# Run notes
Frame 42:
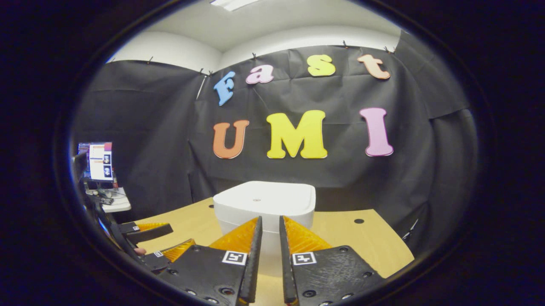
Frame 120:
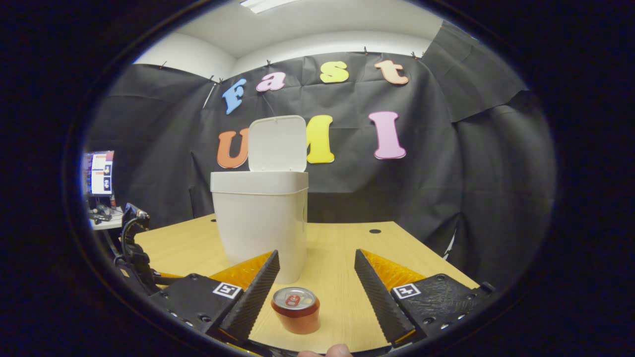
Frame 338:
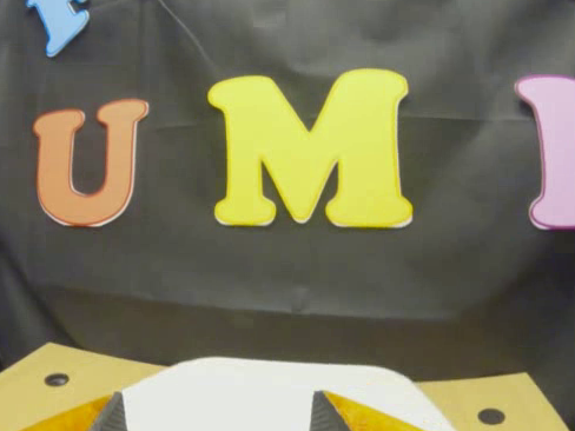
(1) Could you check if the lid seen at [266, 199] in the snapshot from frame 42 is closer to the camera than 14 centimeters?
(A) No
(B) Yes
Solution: A
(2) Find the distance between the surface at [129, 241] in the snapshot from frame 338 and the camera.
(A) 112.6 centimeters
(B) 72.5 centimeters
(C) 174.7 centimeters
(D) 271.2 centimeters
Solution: B
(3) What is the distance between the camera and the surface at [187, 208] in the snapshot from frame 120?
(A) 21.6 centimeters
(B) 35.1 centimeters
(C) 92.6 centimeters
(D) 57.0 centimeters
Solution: C
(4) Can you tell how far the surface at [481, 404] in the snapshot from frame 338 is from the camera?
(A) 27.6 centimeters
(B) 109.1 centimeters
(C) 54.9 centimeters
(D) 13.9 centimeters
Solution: C
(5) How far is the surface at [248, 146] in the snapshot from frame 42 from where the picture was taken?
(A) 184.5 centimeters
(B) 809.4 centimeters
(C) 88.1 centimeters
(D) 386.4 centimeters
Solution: C
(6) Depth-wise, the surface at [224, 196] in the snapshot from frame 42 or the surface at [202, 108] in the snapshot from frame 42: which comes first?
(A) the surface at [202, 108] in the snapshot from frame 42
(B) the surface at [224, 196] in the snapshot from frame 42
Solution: B
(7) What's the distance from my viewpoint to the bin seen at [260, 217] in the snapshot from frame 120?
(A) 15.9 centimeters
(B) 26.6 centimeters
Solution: B
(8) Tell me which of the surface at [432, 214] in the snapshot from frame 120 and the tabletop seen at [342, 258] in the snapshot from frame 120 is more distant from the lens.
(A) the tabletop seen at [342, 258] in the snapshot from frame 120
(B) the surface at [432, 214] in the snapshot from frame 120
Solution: B
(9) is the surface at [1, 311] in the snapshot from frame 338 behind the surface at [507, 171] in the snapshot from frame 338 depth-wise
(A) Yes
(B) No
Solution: A
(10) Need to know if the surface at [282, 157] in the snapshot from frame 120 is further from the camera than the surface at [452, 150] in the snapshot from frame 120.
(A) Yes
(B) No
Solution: B
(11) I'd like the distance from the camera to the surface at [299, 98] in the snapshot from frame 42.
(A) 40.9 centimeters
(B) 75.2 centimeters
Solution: B
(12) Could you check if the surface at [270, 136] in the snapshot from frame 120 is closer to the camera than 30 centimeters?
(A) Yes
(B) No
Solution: B
